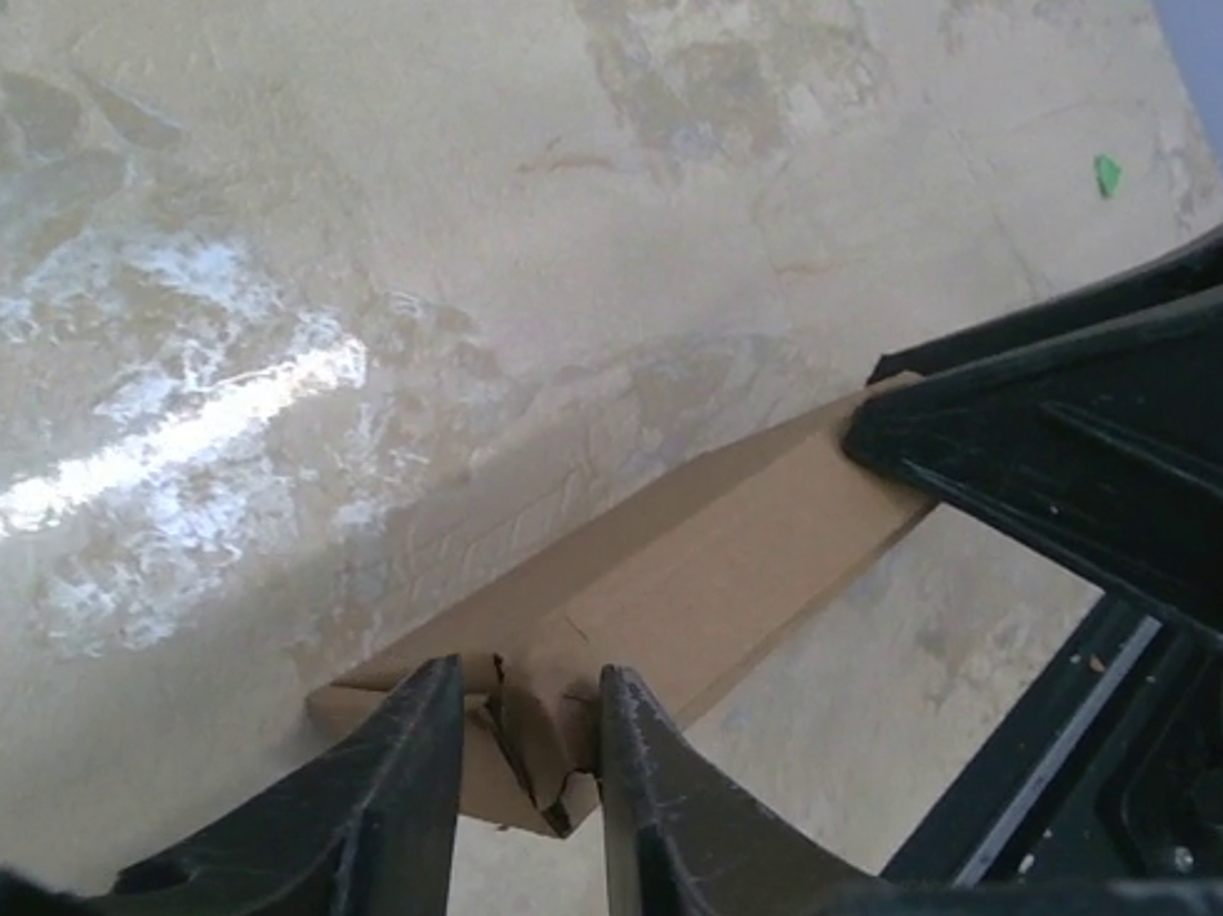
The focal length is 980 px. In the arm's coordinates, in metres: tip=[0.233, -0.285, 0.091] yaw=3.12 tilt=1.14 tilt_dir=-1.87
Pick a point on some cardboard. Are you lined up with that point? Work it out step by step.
Cardboard: pixel (680, 585)
Going straight down, the gripper lands at: (528, 685)
Offset right in the image: about 0.030 m
Offset up in the image: about 0.018 m
Image right, in the arm's axes = (cos(yaw), sin(yaw)) = (cos(3.12), sin(3.12)) = (-1.000, 0.022)
Image up, in the arm's axes = (-sin(yaw), cos(yaw)) = (-0.022, -1.000)
Move = offset right * image right + offset up * image up = 0.030 * (-1.000, 0.022) + 0.018 * (-0.022, -1.000) = (-0.030, -0.017) m
Goal = tip + move = (0.233, -0.285) + (-0.030, -0.017) = (0.203, -0.302) m
Distance to move = sqrt((-0.030)^2 + (-0.017)^2) = 0.034 m
Lined up (within 0.02 m)? 0.034 >= 0.02, so no
